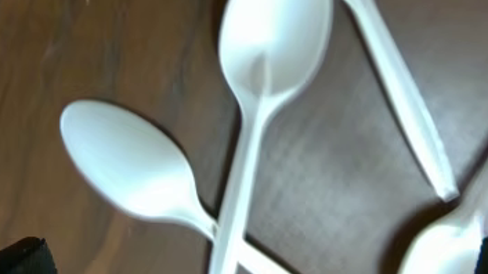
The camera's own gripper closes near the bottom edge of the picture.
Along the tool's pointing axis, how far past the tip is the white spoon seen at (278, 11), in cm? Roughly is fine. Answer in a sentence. Counting only the direction the gripper points, the white spoon seen at (278, 11) is ahead of the jaw tips by 9 cm.
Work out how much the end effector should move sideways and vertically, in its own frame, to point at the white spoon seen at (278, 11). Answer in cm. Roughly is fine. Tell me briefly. Go 1 cm right and 4 cm up.
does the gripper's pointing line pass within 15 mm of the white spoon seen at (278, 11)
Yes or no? No
